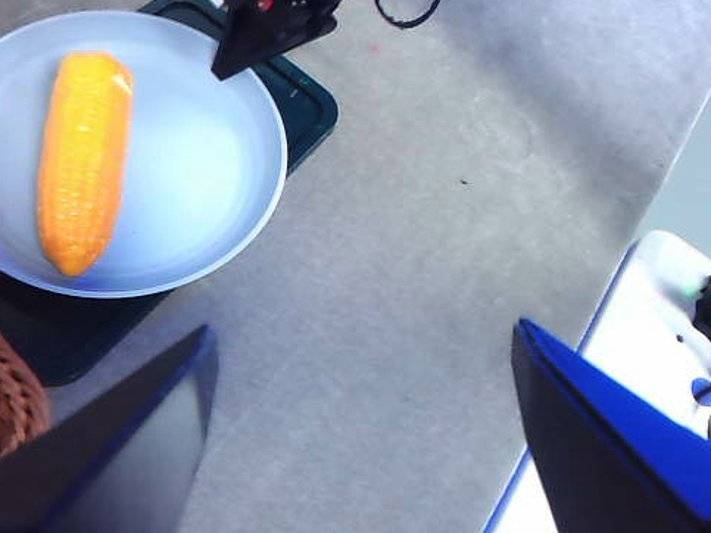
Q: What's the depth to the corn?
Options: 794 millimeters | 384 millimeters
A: 384 millimeters
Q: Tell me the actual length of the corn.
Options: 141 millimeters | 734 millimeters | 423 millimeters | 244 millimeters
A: 141 millimeters
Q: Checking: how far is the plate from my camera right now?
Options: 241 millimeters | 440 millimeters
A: 440 millimeters
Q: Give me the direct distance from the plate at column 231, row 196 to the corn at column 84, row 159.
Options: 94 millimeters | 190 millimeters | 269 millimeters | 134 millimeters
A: 94 millimeters
